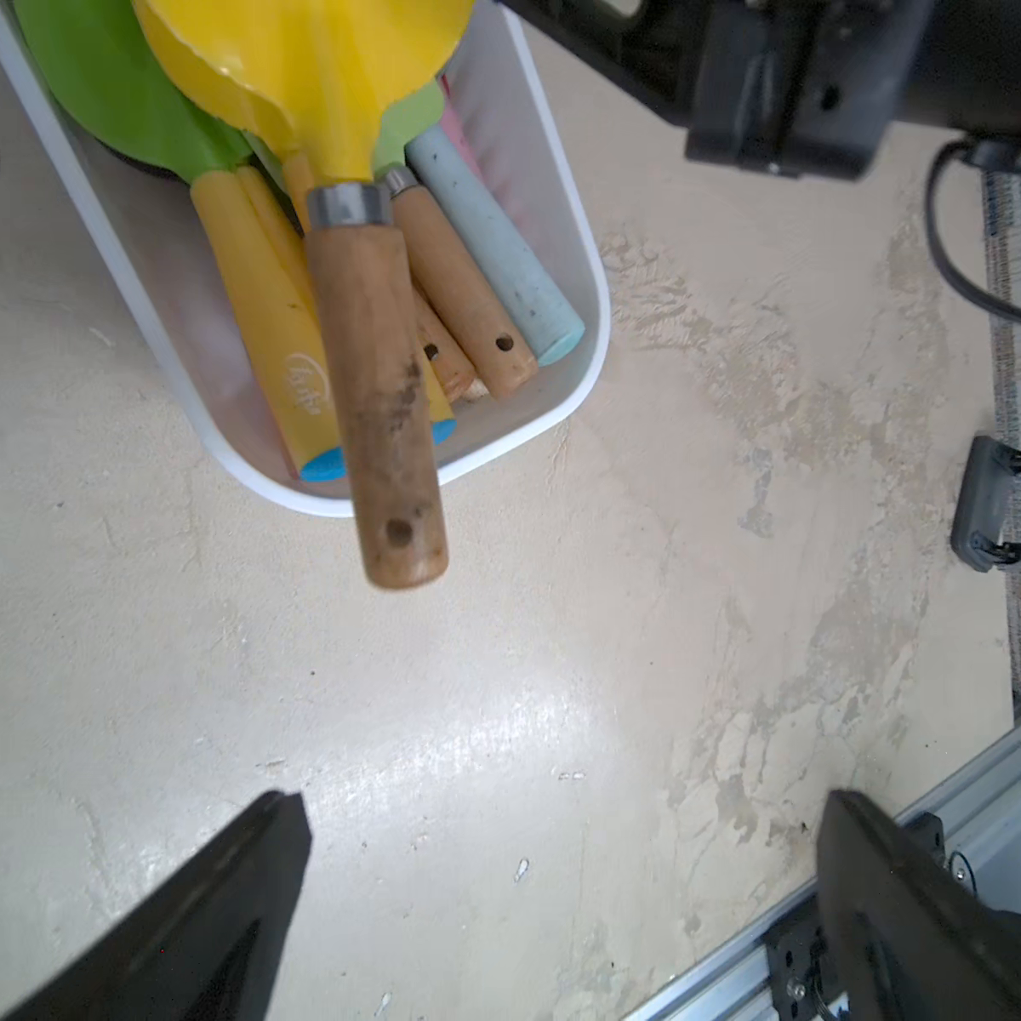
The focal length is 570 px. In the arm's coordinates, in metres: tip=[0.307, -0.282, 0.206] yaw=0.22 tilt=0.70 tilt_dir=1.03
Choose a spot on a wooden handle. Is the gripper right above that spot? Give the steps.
Wooden handle: at (382, 380)
Going straight down, the gripper lands at: (357, 623)
Gap right in the picture ≈ -0.019 m, ignoring height (the point only appears right of the landing spot because of the viewpoint)
Gap up in the picture ≈ 0.075 m
Picture right, in the arm's axes = (cos(yaw), sin(yaw)) = (cos(0.22), sin(0.22)) = (0.976, 0.218)
Picture up, in the arm's axes = (-sin(yaw), cos(yaw)) = (-0.218, 0.976)
Move = gap right × picture right + gap up × picture up = -0.019 × (0.976, 0.218) + 0.075 × (-0.218, 0.976) = (-0.035, 0.069) m
New position = tip + move = (0.307, -0.282) + (-0.035, 0.069) = (0.272, -0.213) m
Length of the move = √((-0.035)² + 0.069²) = 0.077 m
Lined up (within 0.02 m)? 0.077 ≥ 0.02, so no
